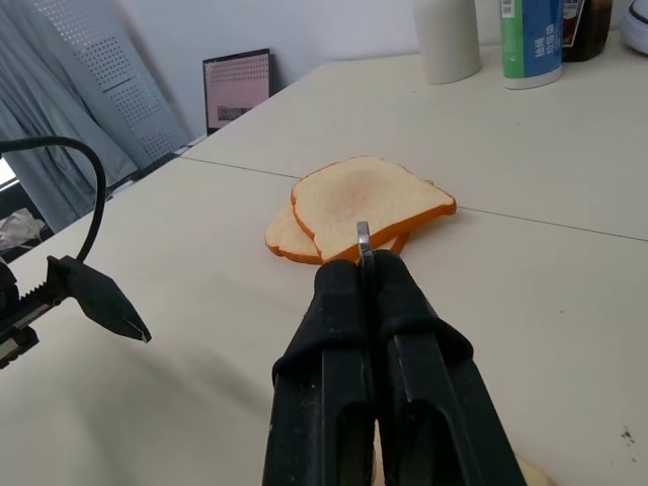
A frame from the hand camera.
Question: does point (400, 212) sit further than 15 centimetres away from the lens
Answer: yes

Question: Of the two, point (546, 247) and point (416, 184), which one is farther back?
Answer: point (416, 184)

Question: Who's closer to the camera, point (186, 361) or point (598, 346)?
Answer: point (598, 346)

